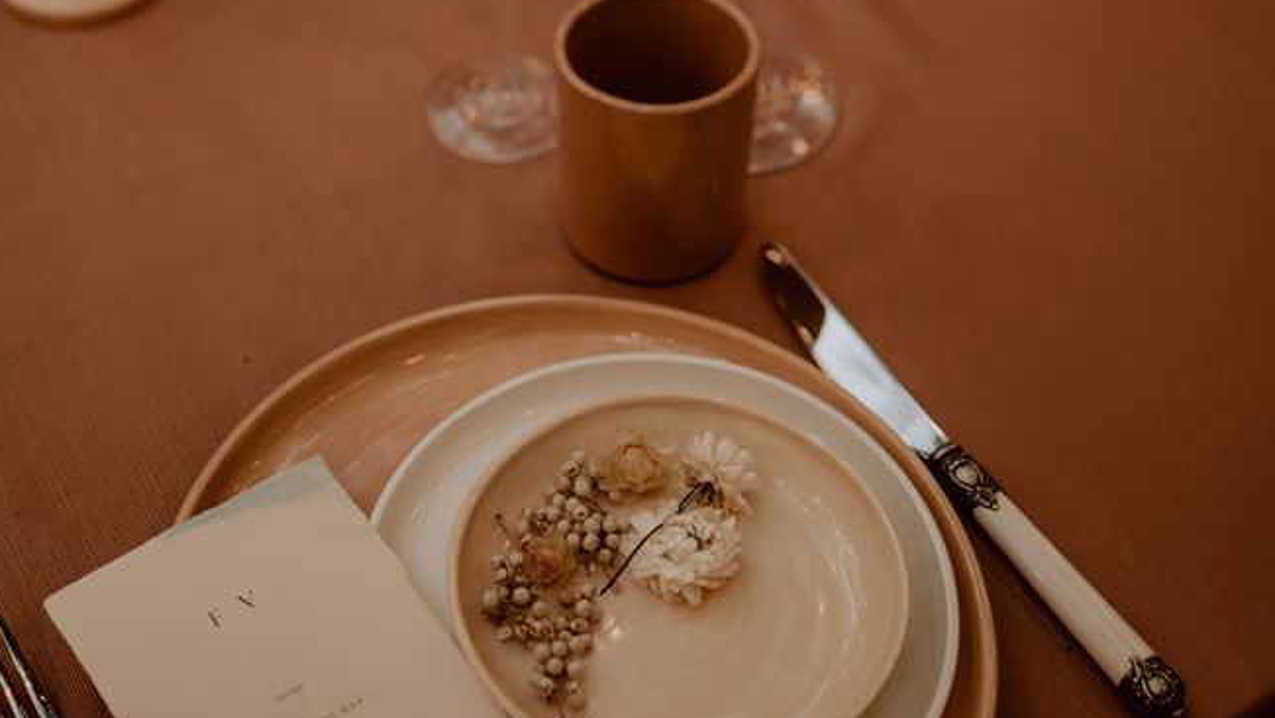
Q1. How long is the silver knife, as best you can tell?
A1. Roughly 23.0 centimeters at its longest.

